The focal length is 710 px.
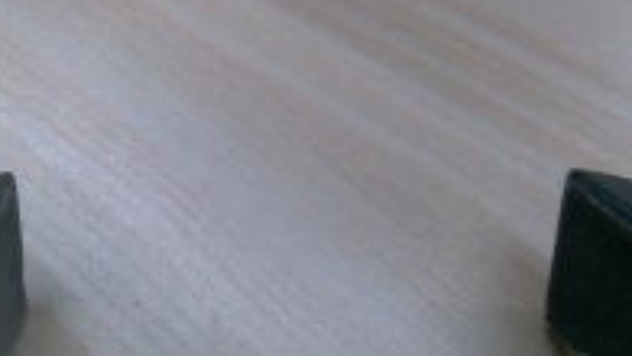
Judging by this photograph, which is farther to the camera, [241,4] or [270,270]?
[241,4]

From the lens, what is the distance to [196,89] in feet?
0.406

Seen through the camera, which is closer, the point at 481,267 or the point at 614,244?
the point at 614,244

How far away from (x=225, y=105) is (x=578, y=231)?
0.202 feet

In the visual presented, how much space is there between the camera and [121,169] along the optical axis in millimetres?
115

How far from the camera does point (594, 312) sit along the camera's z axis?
0.284ft

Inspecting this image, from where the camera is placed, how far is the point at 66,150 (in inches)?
4.54

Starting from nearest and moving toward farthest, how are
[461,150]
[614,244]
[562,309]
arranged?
[614,244] < [562,309] < [461,150]

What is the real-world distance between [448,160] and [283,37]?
3.7cm

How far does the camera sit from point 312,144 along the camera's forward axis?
121 mm

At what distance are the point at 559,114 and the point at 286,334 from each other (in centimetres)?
6.3

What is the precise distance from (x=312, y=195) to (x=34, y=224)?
4.5cm

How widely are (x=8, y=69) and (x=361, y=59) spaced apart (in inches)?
2.53

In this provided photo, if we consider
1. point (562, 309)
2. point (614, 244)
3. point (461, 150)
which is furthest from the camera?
point (461, 150)

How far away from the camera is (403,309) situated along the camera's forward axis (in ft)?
0.359

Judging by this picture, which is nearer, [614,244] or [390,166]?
[614,244]

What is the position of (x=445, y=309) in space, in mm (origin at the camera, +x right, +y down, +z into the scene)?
(19, 20, 110)

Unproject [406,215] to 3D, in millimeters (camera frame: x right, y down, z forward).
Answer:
(14, 6, 117)

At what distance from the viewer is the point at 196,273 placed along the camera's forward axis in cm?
10.8

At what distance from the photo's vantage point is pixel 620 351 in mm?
83

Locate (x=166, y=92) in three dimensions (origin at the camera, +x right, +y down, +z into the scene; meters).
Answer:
(-0.027, -0.015, 0.123)

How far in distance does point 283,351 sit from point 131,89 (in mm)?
53

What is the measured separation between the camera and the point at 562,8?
5.55 inches
